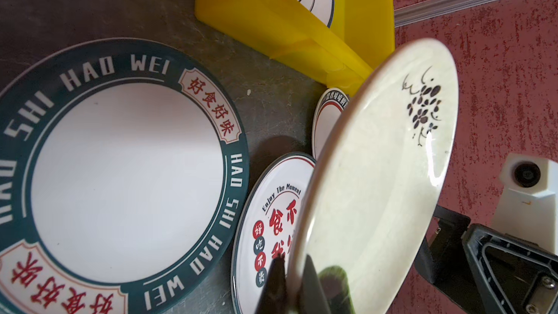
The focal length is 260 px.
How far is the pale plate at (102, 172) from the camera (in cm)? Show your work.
Real size ~ 17.1 cm
Edge pixels: (4, 90), (197, 283)
Apparent size = sqrt((197 - 4)**2 + (283 - 90)**2) = 273 px
Depth = focal length * real size / apparent size = 260 * 17.1 / 273 = 16.3 cm
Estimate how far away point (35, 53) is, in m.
0.149
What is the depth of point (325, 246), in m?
0.115
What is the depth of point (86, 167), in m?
0.160
